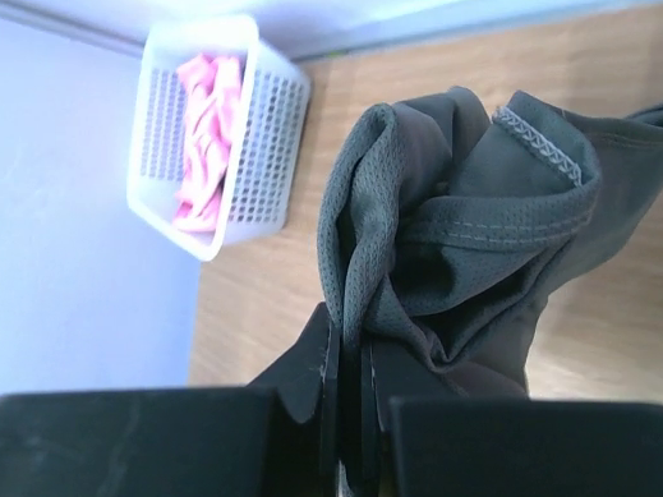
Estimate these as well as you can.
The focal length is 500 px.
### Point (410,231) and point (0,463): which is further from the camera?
point (410,231)

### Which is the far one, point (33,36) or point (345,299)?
point (33,36)

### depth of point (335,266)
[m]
0.114 m

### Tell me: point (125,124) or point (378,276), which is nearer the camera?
point (378,276)

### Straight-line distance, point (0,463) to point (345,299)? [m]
0.080 m

